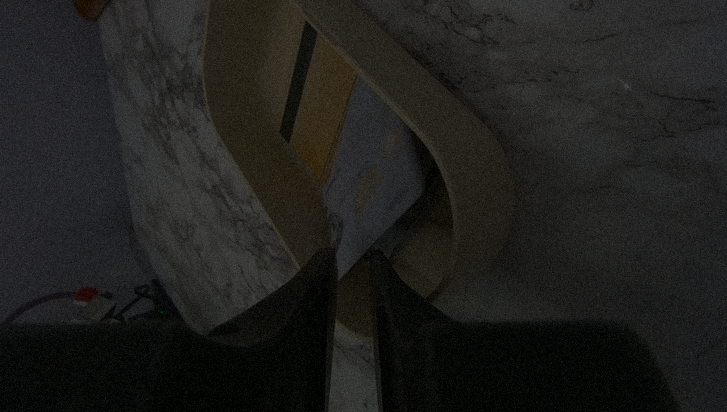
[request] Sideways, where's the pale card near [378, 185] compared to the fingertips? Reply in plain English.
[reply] For the fingers to line up with the pale card near [378, 185], the hand should shift 1.1 cm to the right.
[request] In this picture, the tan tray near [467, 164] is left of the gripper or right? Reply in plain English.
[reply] The side of the gripper that the tan tray near [467, 164] is on is the right.
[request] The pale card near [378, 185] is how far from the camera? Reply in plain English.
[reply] The pale card near [378, 185] is at a depth of 16.1 cm.
